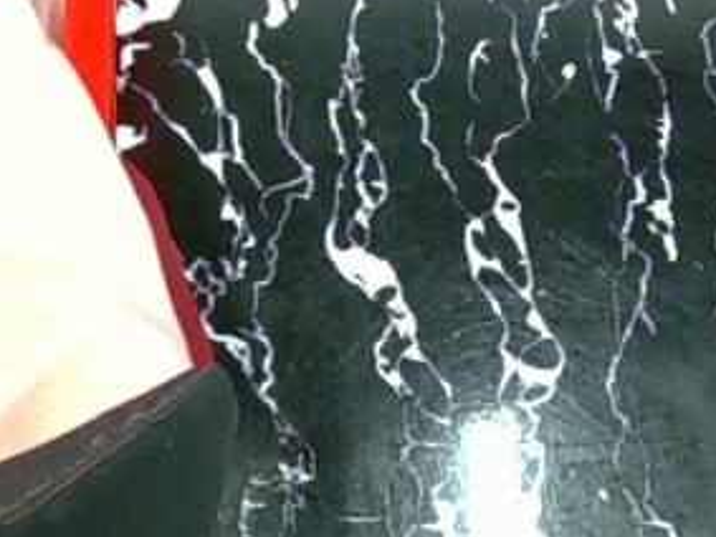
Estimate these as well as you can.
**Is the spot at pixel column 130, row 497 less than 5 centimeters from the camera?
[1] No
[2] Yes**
1

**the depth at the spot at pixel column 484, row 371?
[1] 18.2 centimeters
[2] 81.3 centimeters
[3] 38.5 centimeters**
3

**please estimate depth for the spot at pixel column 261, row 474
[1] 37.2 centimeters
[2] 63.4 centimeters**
1

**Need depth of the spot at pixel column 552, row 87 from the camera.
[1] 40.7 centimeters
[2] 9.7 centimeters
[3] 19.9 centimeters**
1

